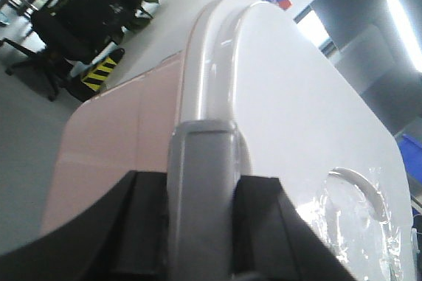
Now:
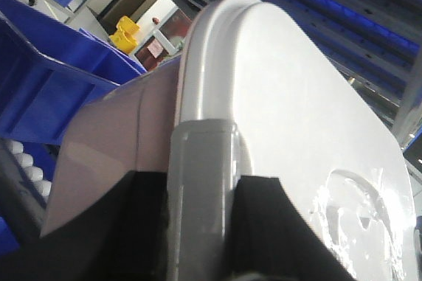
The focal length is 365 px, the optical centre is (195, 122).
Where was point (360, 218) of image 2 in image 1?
[358, 218]
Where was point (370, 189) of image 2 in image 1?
[369, 189]
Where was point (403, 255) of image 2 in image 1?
[400, 254]
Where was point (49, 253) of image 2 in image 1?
on the gripper
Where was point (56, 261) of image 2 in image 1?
on the gripper
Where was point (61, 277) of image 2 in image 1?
on the gripper
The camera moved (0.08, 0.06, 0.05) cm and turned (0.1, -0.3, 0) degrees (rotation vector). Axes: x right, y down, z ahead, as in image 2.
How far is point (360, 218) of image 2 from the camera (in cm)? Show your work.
In image 1: (358, 218)
Lens distortion: small
With the camera's turn undone = (358, 218) rotated by (-0.1, 0.3, 0) degrees = (360, 219)
Shift in y = 219 - 218 = 1 px, too small to triangulate
Depth by eye ≈ 22.6 cm
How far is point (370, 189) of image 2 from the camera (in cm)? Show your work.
In image 1: (369, 189)
Lens distortion: small
With the camera's turn undone = (369, 189) rotated by (-0.1, 0.3, 0) degrees = (371, 190)
Shift in x = 371 - 370 = 1 px, too small to triangulate
Depth by eye ≈ 25.9 cm
